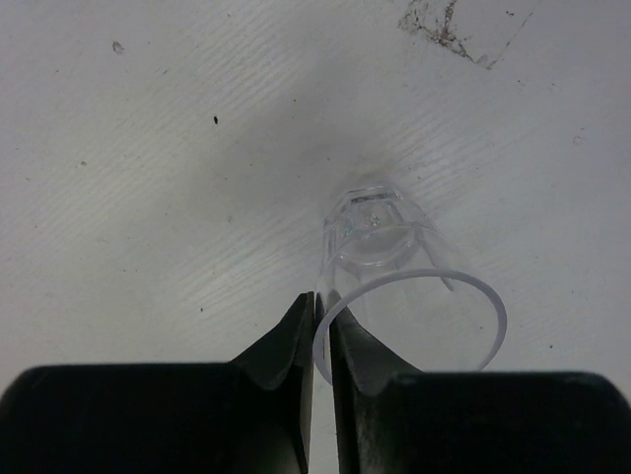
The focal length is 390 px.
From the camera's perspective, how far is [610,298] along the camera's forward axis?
213mm

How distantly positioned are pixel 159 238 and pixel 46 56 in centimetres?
8.7

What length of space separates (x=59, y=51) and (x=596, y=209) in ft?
0.82

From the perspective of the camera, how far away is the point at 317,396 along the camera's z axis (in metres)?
0.24

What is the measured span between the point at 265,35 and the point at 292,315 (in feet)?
0.36

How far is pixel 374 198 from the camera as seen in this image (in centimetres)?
18.4

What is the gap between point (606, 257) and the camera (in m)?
0.20

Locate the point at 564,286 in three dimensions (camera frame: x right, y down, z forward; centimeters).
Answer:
(13.1, 2.4, 20.9)

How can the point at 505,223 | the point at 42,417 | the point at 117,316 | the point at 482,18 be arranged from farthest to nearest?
the point at 117,316 → the point at 505,223 → the point at 482,18 → the point at 42,417

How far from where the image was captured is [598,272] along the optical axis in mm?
205

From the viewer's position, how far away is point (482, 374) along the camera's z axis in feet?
0.11

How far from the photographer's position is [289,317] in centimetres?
11.6

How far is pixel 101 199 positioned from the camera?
0.18 meters

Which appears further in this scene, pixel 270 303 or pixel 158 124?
pixel 270 303

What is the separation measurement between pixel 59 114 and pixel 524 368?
0.28m

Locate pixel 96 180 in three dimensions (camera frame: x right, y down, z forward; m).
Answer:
(-0.105, -0.029, 0.177)

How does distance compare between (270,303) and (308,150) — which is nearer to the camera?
(308,150)

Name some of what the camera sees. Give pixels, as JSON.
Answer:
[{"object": "held tumbler", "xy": [404, 284]}]
